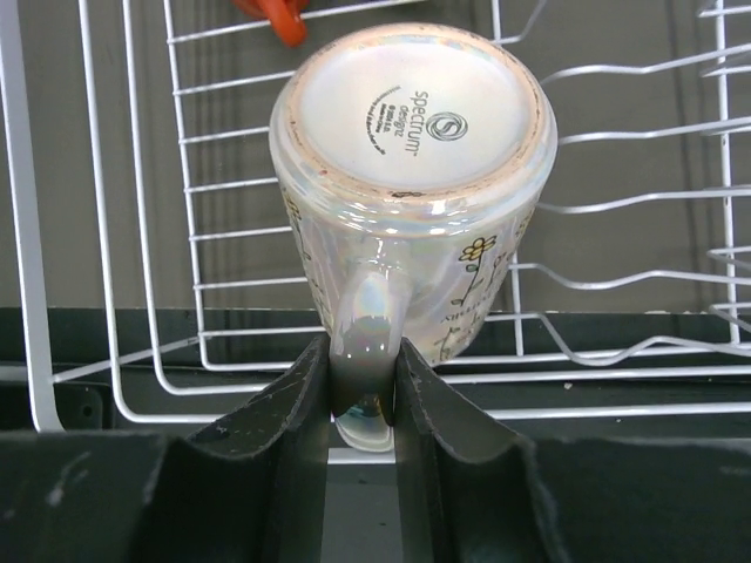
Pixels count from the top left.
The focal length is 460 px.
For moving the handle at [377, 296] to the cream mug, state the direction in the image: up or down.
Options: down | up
up
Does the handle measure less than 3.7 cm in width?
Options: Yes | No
Yes
